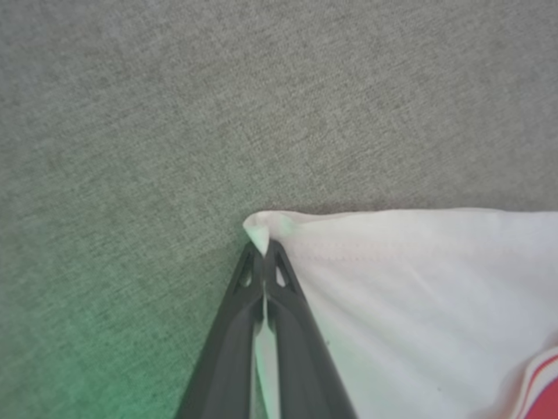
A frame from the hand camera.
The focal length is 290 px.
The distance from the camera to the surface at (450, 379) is 0.119 metres.
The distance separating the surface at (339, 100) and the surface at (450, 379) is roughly 0.120 metres.
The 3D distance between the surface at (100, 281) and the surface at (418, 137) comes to 0.129 metres.
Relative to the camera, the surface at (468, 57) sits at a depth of 0.117 metres.
